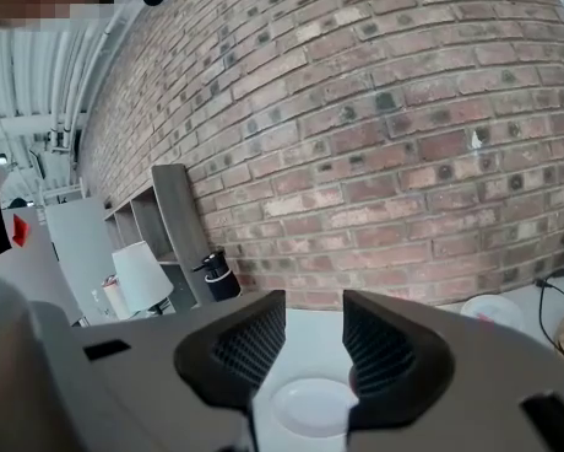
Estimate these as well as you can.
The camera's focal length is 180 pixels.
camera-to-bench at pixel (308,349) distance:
17.4 inches.
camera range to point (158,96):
25.1 inches.
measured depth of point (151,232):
29.4 inches.
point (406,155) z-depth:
12.3 inches.
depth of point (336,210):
16.9 inches.
